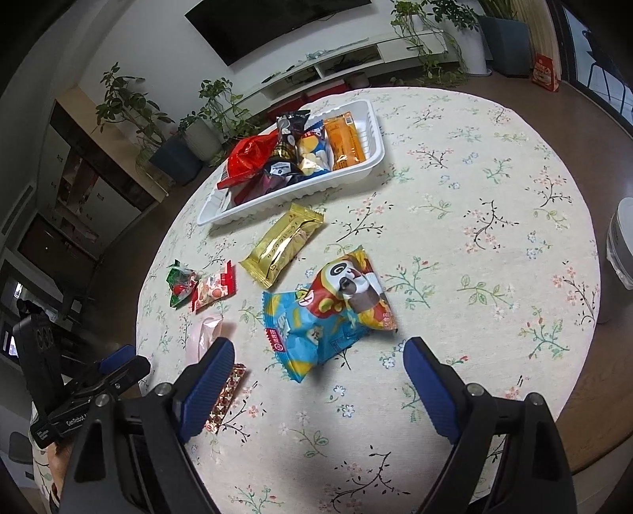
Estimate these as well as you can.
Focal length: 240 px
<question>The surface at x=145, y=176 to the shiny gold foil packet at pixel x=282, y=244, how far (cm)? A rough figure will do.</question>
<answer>291</answer>
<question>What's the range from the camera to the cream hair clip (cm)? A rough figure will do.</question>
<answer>Cream hair clip not found.</answer>
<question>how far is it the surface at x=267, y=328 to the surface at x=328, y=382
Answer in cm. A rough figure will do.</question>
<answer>5</answer>
